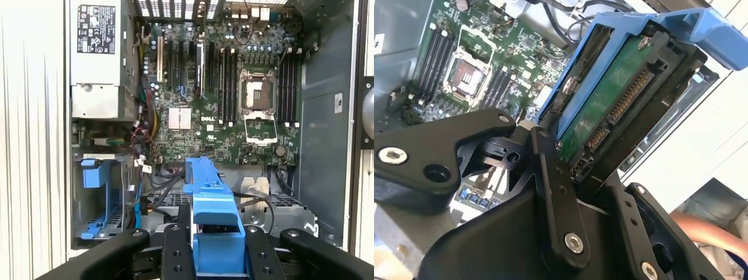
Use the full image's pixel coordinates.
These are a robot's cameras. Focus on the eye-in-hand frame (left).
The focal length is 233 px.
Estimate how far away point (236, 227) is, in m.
0.104
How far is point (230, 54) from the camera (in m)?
0.467
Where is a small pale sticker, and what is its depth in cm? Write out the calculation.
Location: (338, 103)
Endpoints: (338, 93), (338, 113)
Size in pixels = 113 - 93 = 20 px
Real size ≈ 3.1 cm
Distance from the camera = focal length × real size / size in pixels = 233 × 3.1 / 20 = 36.1 cm
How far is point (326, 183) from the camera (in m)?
0.396
